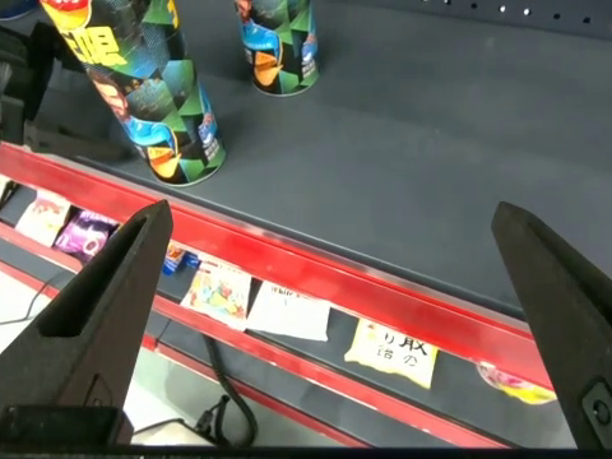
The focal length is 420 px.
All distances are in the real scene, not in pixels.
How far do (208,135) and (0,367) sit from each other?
261mm

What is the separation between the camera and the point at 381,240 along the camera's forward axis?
11.57 inches

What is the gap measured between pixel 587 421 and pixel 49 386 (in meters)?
0.100

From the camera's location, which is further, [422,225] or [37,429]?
[422,225]

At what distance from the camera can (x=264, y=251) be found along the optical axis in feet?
1.033

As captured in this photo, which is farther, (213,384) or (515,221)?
(213,384)

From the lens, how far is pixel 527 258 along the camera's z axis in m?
0.108

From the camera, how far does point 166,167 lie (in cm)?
31.2

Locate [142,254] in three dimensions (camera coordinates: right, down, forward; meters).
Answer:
(-0.040, 0.006, 0.101)

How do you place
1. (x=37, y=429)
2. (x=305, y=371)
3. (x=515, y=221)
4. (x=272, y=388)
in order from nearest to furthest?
(x=37, y=429)
(x=515, y=221)
(x=305, y=371)
(x=272, y=388)

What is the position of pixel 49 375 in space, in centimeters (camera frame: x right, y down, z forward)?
(-4.2, 2.4, 6.8)

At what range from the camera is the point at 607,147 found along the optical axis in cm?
32.0

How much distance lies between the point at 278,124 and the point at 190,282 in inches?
18.35

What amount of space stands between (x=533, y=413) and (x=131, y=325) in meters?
0.661

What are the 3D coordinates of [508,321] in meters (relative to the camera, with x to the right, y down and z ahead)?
(0.124, 0.057, 0.260)

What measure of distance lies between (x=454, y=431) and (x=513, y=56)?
505 millimetres

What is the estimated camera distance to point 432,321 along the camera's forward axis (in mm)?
280

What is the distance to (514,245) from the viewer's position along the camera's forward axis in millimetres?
116

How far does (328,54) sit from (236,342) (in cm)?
50.1

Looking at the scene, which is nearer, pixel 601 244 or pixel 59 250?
pixel 601 244

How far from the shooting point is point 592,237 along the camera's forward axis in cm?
28.1

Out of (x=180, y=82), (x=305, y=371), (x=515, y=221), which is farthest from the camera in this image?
(x=305, y=371)

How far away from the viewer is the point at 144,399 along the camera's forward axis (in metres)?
1.134
